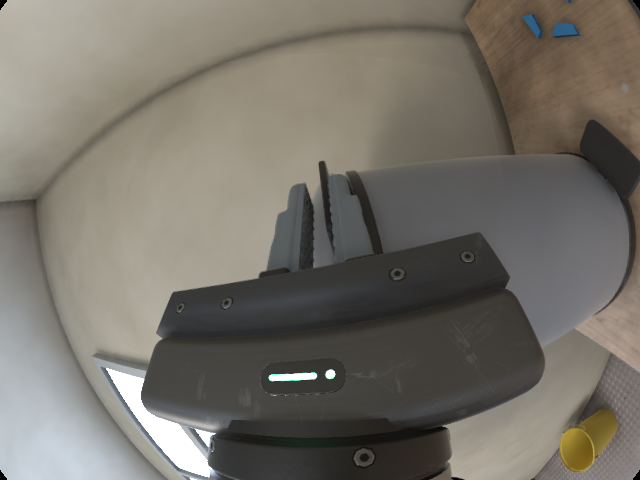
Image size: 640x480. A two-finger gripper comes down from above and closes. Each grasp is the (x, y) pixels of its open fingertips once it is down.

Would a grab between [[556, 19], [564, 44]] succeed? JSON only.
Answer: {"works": true}

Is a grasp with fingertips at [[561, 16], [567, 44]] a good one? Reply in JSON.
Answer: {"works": true}

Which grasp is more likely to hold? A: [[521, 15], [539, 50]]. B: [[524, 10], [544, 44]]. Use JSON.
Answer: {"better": "B", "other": "slips"}

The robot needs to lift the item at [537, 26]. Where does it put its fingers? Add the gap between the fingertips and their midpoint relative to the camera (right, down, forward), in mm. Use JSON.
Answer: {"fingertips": [[522, 9], [546, 44]], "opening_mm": 77, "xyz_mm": [322, -321, 138]}

